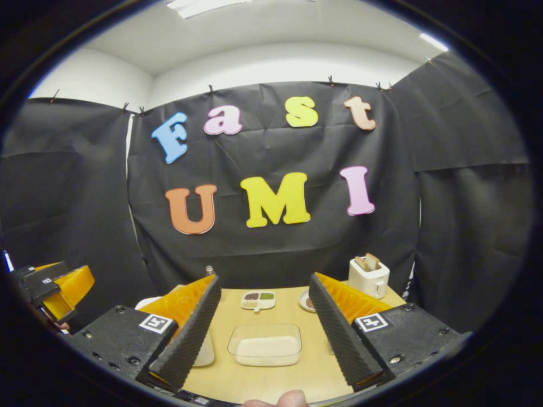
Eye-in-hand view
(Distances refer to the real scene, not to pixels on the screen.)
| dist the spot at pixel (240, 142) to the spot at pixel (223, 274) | 90 centimeters |
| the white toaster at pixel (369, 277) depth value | 59 centimeters |
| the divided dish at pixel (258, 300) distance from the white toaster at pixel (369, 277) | 52 centimeters |
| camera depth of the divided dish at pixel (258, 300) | 74 centimeters |
